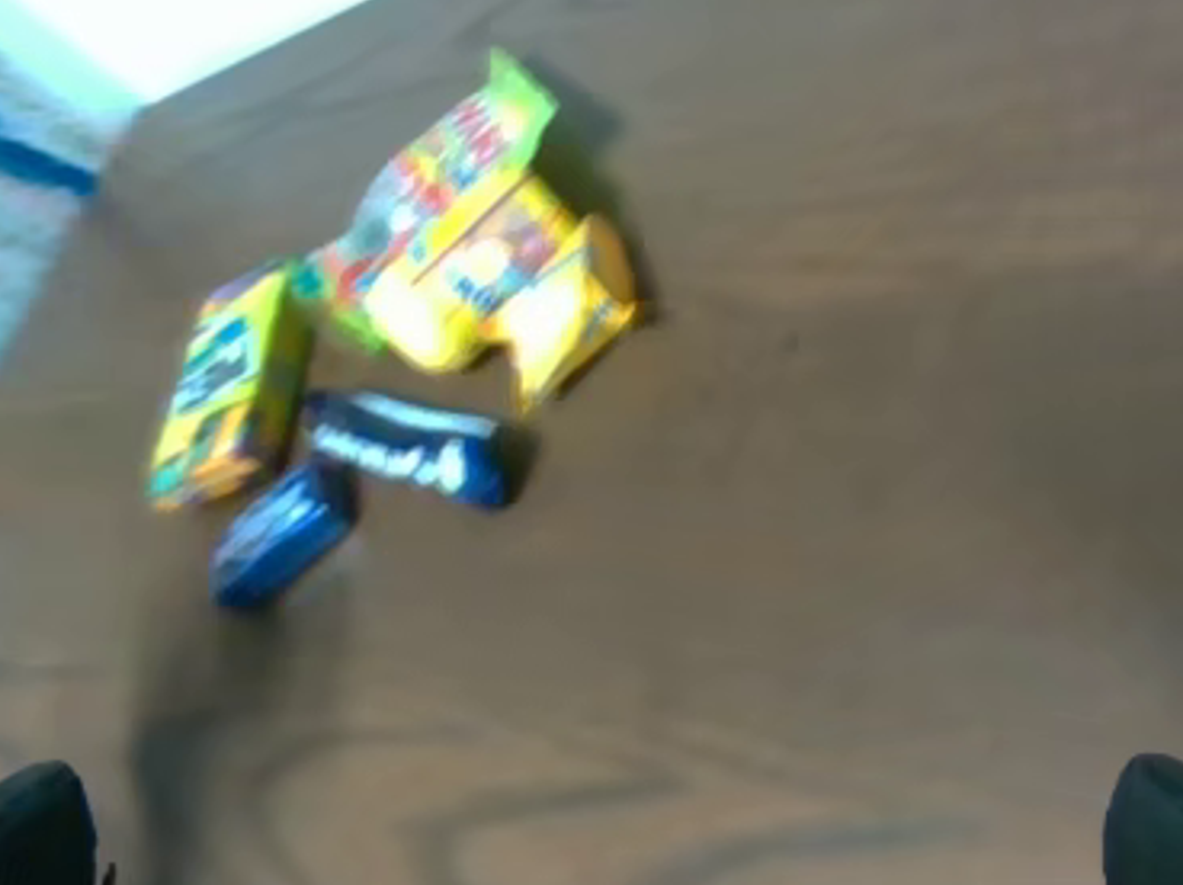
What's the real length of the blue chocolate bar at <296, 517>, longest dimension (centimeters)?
8.3 centimeters
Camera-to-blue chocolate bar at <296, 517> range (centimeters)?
48.0 centimeters
